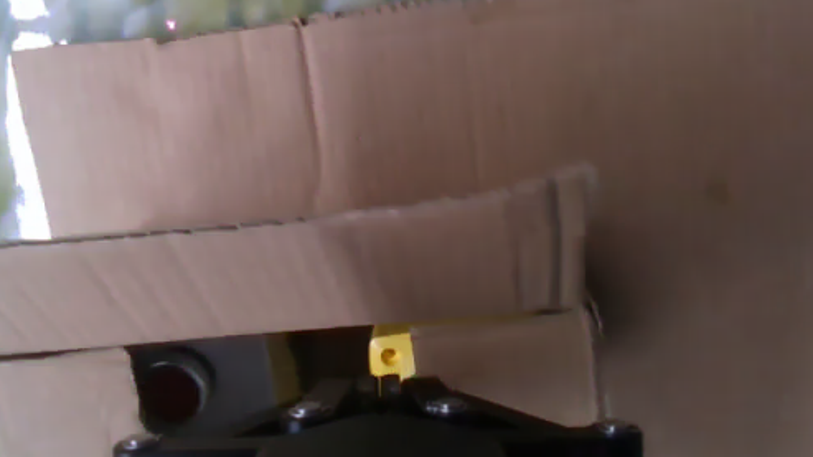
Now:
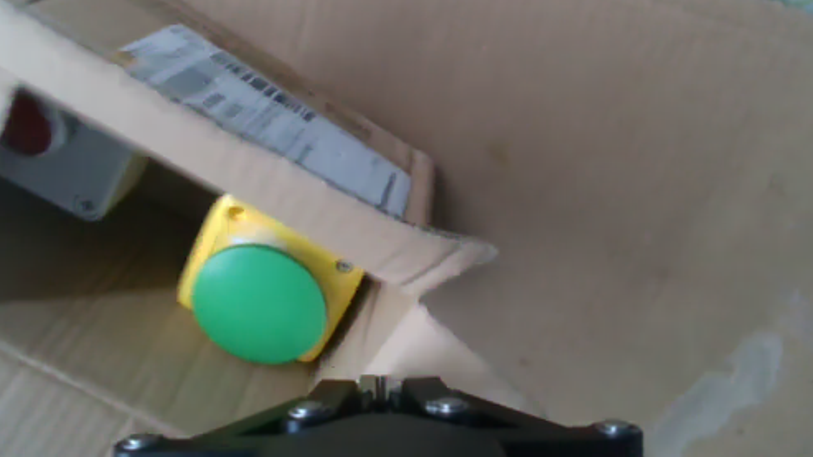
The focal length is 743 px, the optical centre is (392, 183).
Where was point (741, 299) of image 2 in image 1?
out of view
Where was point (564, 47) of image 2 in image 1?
[744, 55]
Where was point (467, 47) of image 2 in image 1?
[646, 96]
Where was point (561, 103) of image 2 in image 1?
[764, 110]
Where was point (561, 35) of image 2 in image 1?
[736, 46]
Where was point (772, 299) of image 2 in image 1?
out of view
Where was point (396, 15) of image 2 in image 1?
[564, 96]
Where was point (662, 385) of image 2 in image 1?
out of view
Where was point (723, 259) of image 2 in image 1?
out of view
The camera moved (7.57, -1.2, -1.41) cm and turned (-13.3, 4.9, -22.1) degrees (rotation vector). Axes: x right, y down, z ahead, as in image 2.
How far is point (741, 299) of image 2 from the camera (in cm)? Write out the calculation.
Match in image 1: out of view, so can't triangulate
Depth ≈ 39.1 cm
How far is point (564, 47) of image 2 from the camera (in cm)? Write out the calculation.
Match in image 1: (744, 55)
Lens distortion: small
Without the rotation = (744, 55) rotated by (13.3, -4.9, 22.1) degrees = (739, 16)
Shift in x = 739 − 564 = 175 px
Pixels from centre = 739 − 392 = 347 px
Depth = (focal length × move right − pixels from centre × move ahead) ÷ shift = (743 × 7.57 − 347 × (-1.41)) ÷ 175 = (5624.51 − (-489.27)) ÷ 175 = 6113.78 ÷ 175 = 34.9 cm
